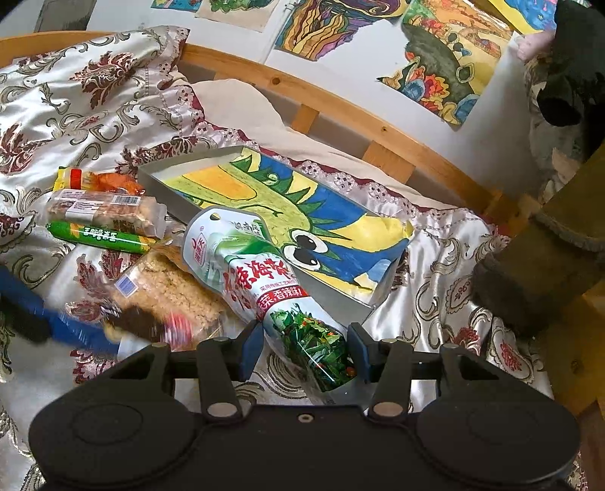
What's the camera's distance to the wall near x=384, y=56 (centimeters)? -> It's about 54.3 centimeters away.
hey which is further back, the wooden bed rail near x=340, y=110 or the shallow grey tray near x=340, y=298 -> That's the wooden bed rail.
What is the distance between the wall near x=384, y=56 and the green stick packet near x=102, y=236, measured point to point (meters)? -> The distance is about 0.697 meters.
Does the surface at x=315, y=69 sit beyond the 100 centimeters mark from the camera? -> No
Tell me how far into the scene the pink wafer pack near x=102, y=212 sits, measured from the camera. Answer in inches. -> I'd estimate 8.8 inches.
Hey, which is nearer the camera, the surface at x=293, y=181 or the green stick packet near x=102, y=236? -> Pretty sure it's the green stick packet near x=102, y=236.
